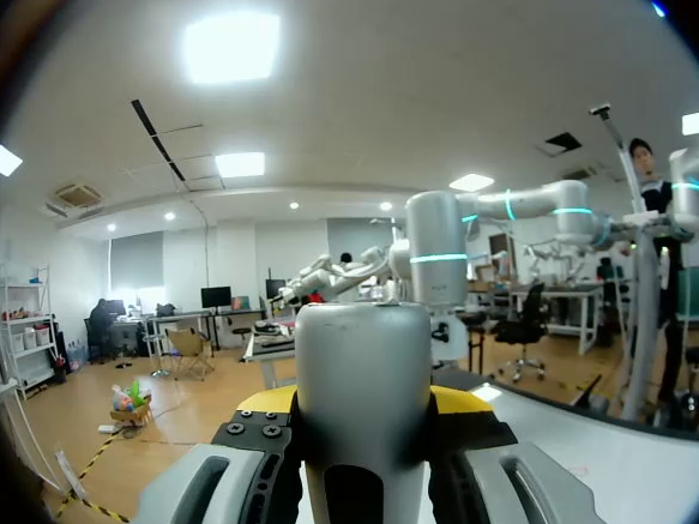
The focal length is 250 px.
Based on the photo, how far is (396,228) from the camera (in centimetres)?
541.7

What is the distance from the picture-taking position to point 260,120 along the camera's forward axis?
2048 mm

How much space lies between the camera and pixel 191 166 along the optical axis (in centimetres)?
252.2

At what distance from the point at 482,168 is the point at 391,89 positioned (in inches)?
88.40

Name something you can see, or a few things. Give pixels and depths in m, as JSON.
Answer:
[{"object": "probe", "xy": [365, 390], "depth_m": 0.068}]

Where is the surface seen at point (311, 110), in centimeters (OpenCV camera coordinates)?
(-37.7, -140.4, 204.1)

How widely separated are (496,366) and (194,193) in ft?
15.21

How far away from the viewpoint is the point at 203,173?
278.6 cm

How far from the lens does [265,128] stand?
2209 millimetres

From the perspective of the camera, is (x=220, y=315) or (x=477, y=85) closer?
(x=477, y=85)

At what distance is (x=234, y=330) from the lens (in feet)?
12.65

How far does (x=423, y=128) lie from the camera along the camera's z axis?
240.3 cm

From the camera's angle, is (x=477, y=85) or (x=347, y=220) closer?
(x=477, y=85)

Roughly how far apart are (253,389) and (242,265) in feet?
8.65

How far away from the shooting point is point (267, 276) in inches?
184.61

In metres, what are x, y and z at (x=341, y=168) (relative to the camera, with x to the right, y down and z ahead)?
(-0.131, -1.299, 3.362)

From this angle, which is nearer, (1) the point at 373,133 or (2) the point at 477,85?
(2) the point at 477,85

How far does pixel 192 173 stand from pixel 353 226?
3.42m
